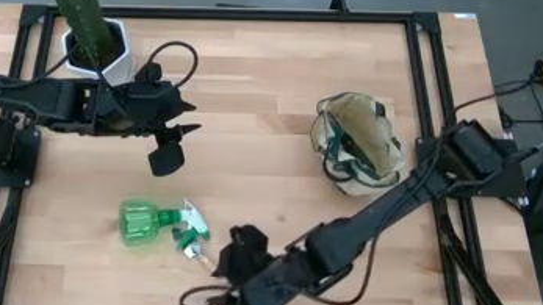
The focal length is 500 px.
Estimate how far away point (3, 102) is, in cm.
70.7
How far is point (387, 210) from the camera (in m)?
0.683
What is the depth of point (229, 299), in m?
0.804
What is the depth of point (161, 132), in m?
0.840
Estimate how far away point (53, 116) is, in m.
0.717
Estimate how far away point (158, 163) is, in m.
0.819
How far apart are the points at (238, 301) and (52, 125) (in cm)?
40.5
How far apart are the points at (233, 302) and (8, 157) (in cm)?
48.2
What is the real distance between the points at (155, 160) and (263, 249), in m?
0.248
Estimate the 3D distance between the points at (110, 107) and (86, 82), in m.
0.069
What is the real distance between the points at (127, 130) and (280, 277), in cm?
32.1
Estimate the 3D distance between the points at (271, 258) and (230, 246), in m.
0.070
